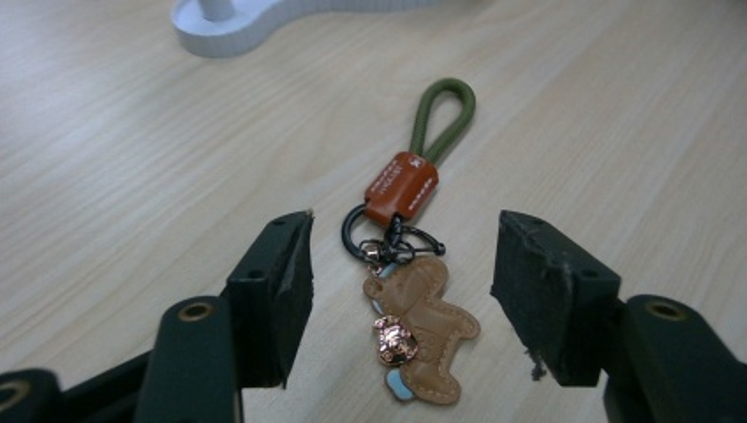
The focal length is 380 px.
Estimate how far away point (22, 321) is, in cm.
15.4
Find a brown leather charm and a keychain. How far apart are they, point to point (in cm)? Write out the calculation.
Brown leather charm: pixel (406, 293), depth ≈ 15.5 cm
Keychain: pixel (421, 326), depth ≈ 14.8 cm
Difference across the image ≈ 1.3 cm
Depth difference = 15.5 − 14.8 = 0.7 cm
Straight-line distance = √(difference across the image² + depth difference²) = √(1.3² + 0.7²) = 1.5 cm
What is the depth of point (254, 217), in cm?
18.0
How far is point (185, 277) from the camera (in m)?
0.165
